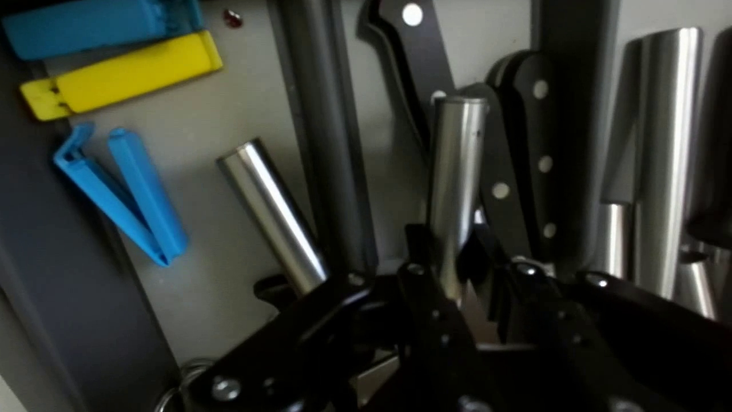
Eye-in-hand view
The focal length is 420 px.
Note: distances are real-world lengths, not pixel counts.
1. how far apart the spot at (x=223, y=146) and the spot at (x=281, y=66)
4.0 cm
2. What's the 3D distance the spot at (x=142, y=235) to the spot at (x=170, y=390)?
8.9 cm
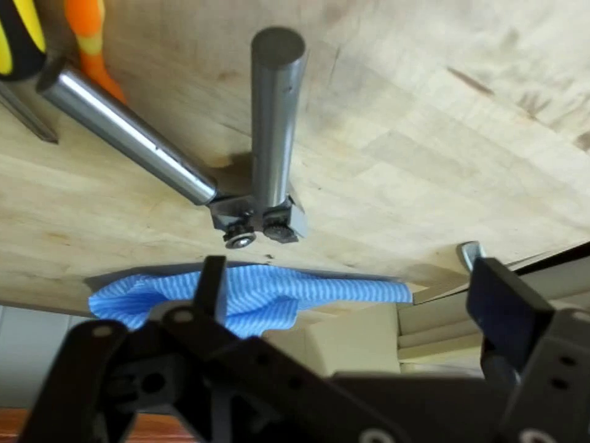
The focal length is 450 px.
3. how far apart the spot at (x=53, y=117) and the spot at (x=340, y=307)
42.3 cm
4. What's the 3D distance the spot at (x=73, y=49) to the spot at (x=10, y=219)?
19.9 cm
